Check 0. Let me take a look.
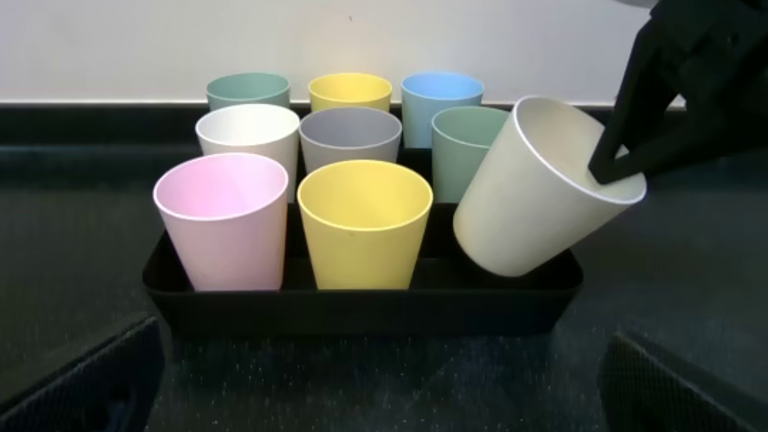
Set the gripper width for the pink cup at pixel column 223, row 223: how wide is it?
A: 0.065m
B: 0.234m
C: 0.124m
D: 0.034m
A

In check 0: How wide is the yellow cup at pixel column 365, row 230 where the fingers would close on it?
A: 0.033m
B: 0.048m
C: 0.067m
C

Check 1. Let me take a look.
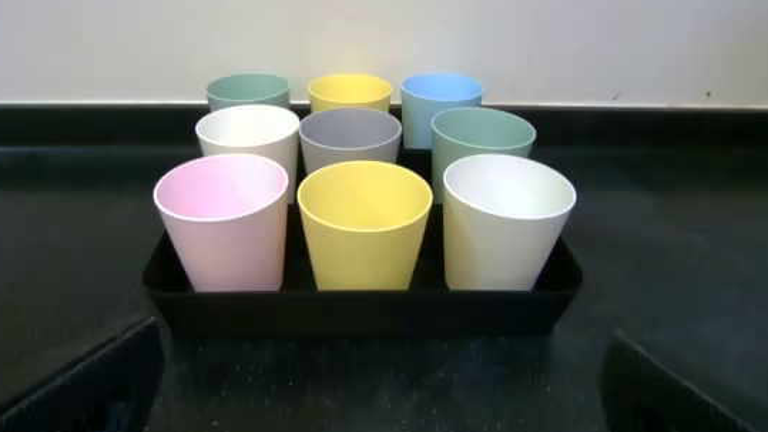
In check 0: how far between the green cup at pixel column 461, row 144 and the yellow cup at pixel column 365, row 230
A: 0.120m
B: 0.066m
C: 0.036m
A

